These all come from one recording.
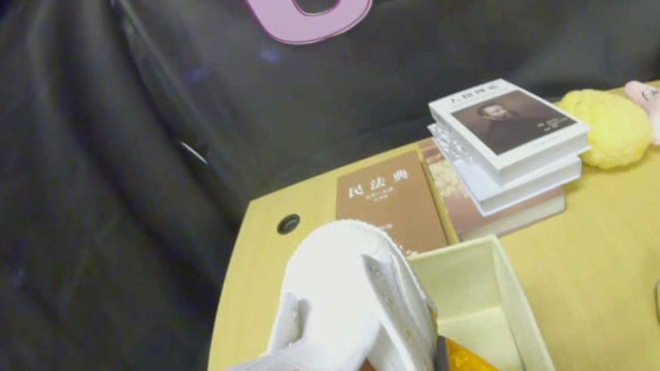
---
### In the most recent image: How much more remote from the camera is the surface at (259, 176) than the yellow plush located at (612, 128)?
60.7 cm.

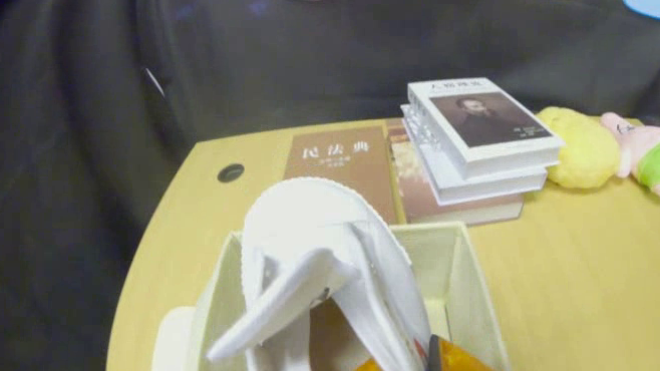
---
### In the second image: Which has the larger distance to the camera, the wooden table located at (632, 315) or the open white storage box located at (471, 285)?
The wooden table.

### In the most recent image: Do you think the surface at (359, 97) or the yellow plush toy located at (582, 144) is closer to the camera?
The yellow plush toy located at (582, 144).

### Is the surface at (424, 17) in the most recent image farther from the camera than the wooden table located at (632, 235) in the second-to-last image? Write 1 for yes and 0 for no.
1

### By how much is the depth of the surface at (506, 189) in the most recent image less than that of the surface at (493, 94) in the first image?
13.2 cm.

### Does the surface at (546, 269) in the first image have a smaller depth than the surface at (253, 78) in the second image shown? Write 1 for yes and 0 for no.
1

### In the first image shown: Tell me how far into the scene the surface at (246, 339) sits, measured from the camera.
47.4 cm.

